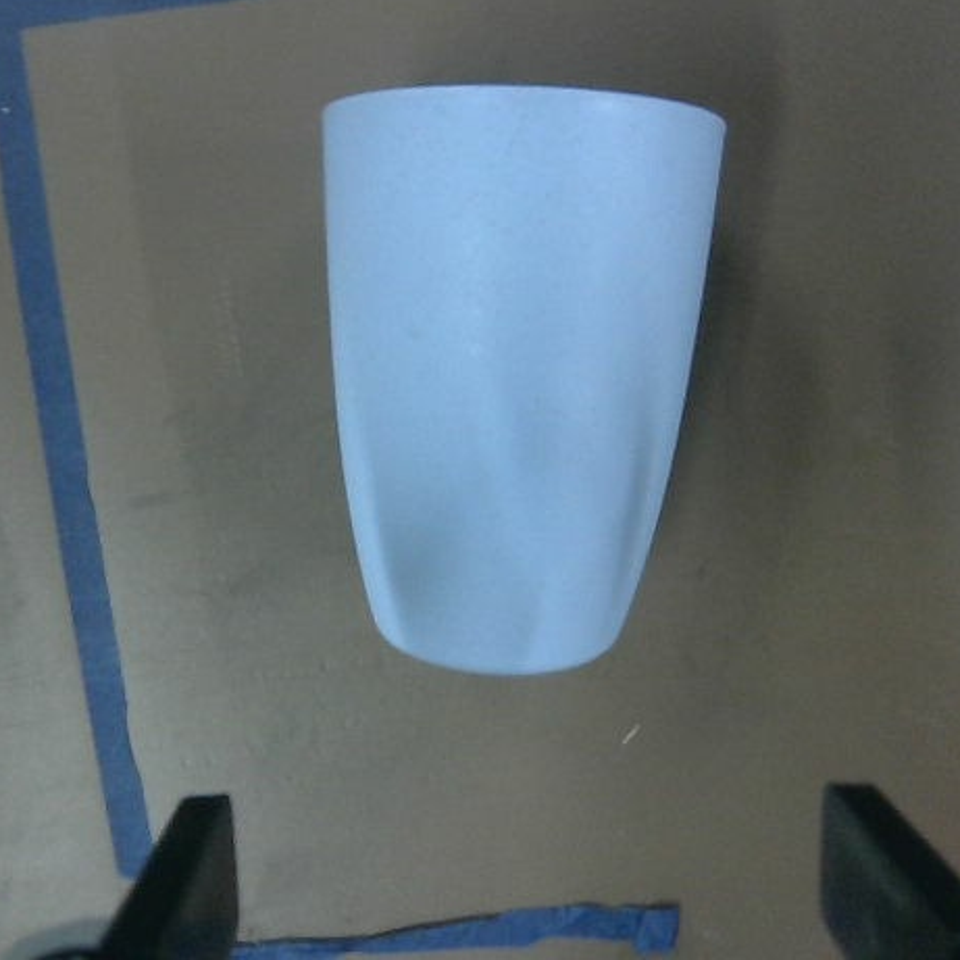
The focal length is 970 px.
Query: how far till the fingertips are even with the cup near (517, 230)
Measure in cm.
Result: 1 centimeter.
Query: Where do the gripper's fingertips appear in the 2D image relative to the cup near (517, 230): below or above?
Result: The gripper's fingertips appear below the cup near (517, 230) in the 2D image.
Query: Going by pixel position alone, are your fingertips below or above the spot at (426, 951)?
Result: The fingertips appear above the spot at (426, 951) in the picture.
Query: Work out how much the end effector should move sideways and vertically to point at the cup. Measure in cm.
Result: Left: 0 centimeters, up: 10 centimeters.
